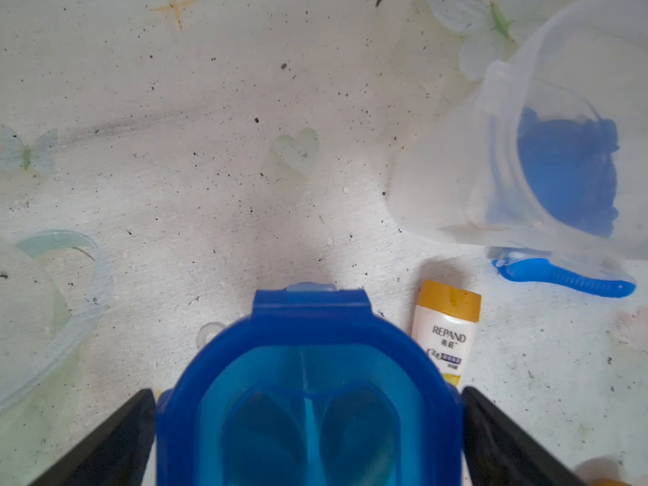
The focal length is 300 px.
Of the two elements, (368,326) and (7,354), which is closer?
(368,326)

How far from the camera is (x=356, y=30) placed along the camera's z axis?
0.235 metres

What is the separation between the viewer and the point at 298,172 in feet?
0.752

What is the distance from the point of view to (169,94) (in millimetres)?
219

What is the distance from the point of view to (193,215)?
22.1 centimetres

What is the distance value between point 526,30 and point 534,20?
0.41 inches

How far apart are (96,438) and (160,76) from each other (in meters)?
0.228

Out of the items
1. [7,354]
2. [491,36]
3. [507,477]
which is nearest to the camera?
[507,477]

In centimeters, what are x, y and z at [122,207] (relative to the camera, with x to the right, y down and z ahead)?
(-14.8, -2.4, 21.5)

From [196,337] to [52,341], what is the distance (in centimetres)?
10.0

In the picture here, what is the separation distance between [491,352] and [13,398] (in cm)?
35.1

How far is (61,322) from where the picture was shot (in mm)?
210

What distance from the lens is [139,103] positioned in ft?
0.711

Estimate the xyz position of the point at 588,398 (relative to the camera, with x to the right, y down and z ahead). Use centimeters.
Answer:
(20.9, 11.5, 25.3)

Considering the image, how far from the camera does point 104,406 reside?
21.3 centimetres

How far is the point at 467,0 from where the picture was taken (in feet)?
0.801

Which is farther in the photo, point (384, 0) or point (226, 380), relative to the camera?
point (384, 0)

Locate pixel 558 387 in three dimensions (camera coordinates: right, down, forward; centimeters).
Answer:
(18.4, 10.6, 25.1)

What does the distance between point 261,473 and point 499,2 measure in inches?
13.07

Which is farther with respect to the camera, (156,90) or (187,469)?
(156,90)

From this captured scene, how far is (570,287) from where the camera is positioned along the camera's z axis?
9.69 inches

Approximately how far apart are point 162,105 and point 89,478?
8.69 inches

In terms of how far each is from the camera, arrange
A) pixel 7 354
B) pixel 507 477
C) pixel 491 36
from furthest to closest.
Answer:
1. pixel 491 36
2. pixel 7 354
3. pixel 507 477
